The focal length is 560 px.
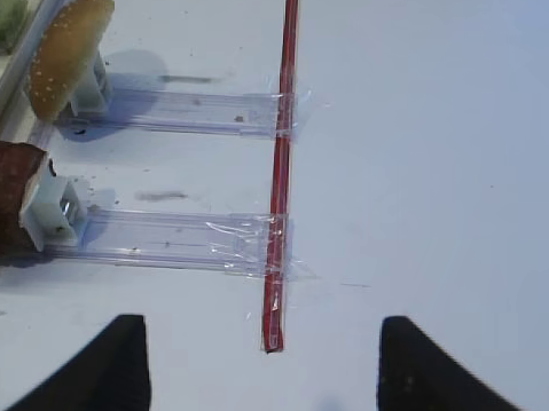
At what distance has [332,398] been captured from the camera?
11.16 inches

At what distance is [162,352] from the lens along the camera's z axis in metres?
0.098

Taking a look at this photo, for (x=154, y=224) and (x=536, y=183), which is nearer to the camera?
(x=154, y=224)

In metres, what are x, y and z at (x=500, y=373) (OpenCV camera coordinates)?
(0.117, 0.088, 0.296)

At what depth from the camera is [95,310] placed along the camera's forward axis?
0.310 m

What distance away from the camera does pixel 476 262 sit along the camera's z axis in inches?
13.21

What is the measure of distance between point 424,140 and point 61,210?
0.243 meters

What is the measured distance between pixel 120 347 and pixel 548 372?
26.9cm

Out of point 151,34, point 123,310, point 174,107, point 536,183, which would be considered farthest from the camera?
point 151,34

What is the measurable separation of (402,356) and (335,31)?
0.402 m

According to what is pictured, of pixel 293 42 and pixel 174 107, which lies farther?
pixel 293 42

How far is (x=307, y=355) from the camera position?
11.74 inches

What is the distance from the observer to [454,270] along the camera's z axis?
13.07 inches

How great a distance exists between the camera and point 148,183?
0.363 meters

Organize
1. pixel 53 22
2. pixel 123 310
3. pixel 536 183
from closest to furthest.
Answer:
pixel 123 310 < pixel 53 22 < pixel 536 183

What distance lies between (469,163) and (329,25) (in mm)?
171

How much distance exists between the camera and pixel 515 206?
36.1 cm

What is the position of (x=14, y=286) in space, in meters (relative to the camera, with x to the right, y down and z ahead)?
(-0.148, 0.046, 0.317)

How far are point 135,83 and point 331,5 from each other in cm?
18.6

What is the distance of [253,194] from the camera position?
0.361 meters

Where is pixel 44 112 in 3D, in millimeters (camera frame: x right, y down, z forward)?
(-143, -58, 346)

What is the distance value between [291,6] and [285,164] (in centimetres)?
17.8

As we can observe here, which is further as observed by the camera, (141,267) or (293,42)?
(293,42)
